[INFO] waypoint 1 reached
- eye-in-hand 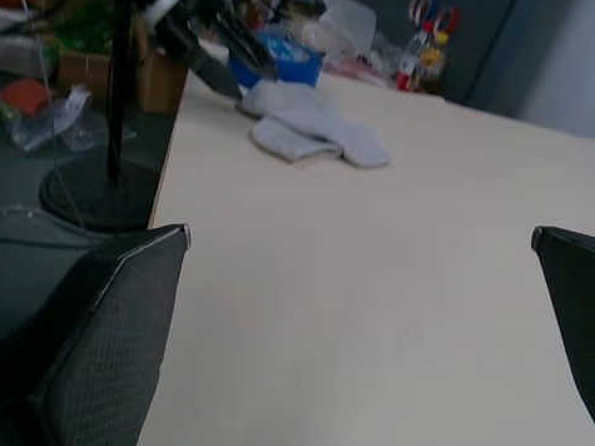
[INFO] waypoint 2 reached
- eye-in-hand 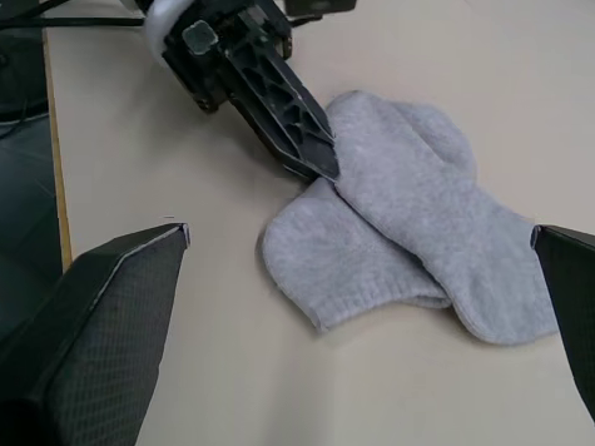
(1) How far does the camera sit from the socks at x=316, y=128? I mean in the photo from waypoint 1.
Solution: 50 cm
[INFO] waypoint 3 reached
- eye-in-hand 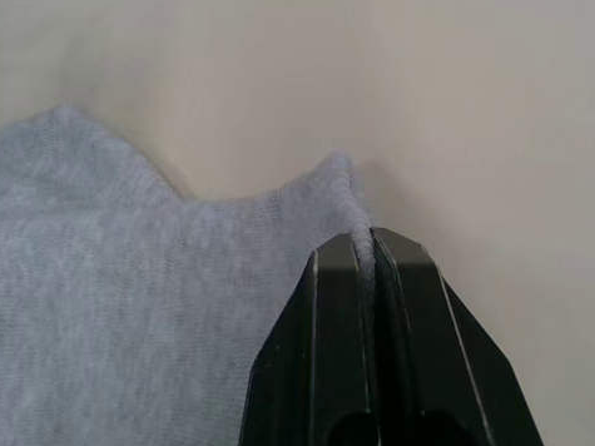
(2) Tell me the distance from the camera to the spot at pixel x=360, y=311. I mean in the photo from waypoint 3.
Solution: 7 cm
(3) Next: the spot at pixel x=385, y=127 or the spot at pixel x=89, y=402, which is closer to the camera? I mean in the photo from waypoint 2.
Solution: the spot at pixel x=89, y=402
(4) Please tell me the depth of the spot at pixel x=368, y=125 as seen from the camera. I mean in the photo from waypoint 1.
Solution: 54 cm
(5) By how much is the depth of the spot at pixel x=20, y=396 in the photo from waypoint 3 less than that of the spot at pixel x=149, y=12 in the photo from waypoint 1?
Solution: 29 cm
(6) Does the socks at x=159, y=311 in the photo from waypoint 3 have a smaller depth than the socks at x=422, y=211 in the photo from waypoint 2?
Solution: yes
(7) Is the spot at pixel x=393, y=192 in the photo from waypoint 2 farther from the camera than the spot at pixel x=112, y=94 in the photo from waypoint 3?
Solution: yes
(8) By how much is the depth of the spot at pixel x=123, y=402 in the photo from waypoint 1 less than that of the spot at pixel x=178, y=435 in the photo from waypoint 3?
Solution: 4 cm
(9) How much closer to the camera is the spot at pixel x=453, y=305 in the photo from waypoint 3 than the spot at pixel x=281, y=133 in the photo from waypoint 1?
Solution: 40 cm
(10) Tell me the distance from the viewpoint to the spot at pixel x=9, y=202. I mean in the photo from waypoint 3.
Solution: 16 cm
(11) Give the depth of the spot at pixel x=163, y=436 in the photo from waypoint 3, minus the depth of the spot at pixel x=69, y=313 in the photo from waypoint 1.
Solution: 5 cm
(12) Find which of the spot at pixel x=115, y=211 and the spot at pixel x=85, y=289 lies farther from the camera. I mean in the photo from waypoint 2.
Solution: the spot at pixel x=115, y=211
